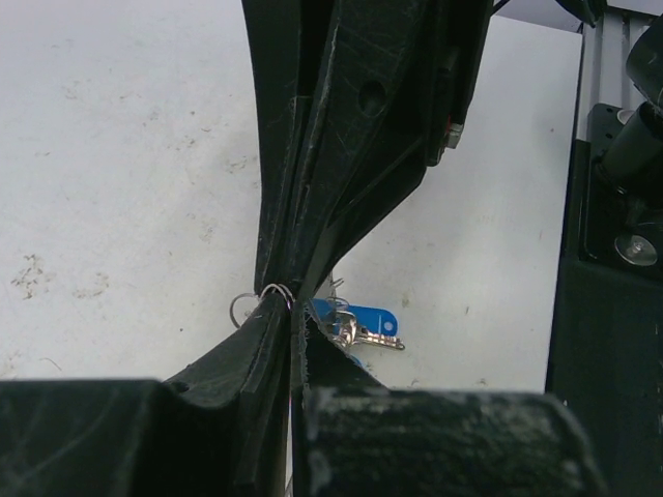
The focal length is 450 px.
3D dist pixel (532, 321) to pixel (13, 122) (cm): 46.8
pixel (1, 187) distance to camera (cm): 34.7
depth order pixel (290, 48) vs pixel (13, 122) - farther: pixel (13, 122)
depth at pixel (281, 314) (cm): 12.4
pixel (176, 233) camera distance (cm): 33.4
distance camera to pixel (659, 177) (cm): 35.3
camera range to pixel (532, 321) (cm): 31.5
